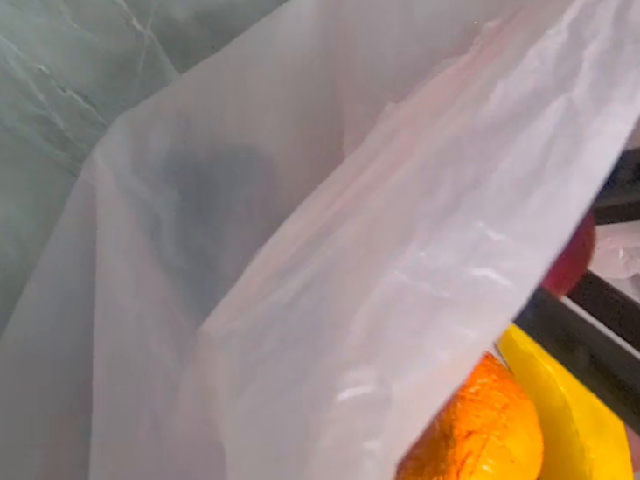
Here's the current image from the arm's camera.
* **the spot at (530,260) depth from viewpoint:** 9.0 cm
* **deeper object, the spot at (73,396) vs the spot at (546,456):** The spot at (546,456)
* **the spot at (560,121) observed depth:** 9.4 cm
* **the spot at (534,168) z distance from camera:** 9.2 cm
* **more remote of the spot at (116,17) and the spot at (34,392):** The spot at (116,17)
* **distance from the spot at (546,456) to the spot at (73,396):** 17.0 cm
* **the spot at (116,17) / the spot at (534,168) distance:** 15.7 cm
